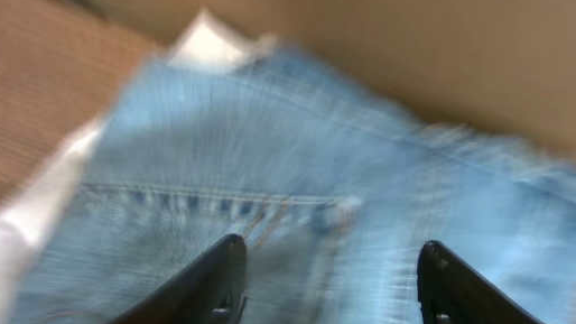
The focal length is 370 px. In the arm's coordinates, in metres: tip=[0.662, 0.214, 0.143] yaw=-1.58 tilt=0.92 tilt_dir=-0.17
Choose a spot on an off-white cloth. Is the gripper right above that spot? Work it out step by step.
Off-white cloth: pixel (21, 225)
Spot straight below the gripper: (299, 270)
Error right in the picture: about -0.127 m
Error up in the picture: about 0.018 m
Picture right, in the arm's axes = (cos(yaw), sin(yaw)) = (cos(-1.58), sin(-1.58)) = (-0.009, -1.000)
Picture up, in the arm's axes = (-sin(yaw), cos(yaw)) = (1.000, -0.009)
Move = error right * picture right + error up * picture up = -0.127 * (-0.009, -1.000) + 0.018 * (1.000, -0.009) = (0.019, 0.127) m
Target = tip + move = (0.662, 0.214) + (0.019, 0.127) = (0.681, 0.341) m
Distance to move = sqrt(0.019^2 + 0.127^2) = 0.128 m
Lined up (within 0.02 m)? 0.128 >= 0.02, so no
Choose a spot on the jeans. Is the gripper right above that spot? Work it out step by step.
Jeans: pixel (345, 147)
Spot straight below the gripper: (299, 270)
Error right in the picture: about 0.017 m
Error up in the picture: about 0.051 m
Picture right, in the arm's axes = (cos(yaw), sin(yaw)) = (cos(-1.58), sin(-1.58)) = (-0.009, -1.000)
Picture up, in the arm's axes = (-sin(yaw), cos(yaw)) = (1.000, -0.009)
Move = error right * picture right + error up * picture up = 0.017 * (-0.009, -1.000) + 0.051 * (1.000, -0.009) = (0.051, -0.017) m
Target = tip + move = (0.662, 0.214) + (0.051, -0.017) = (0.713, 0.197) m
Distance to move = sqrt(0.051^2 + (-0.017)^2) = 0.054 m
Lined up (within 0.02 m)? 0.054 >= 0.02, so no
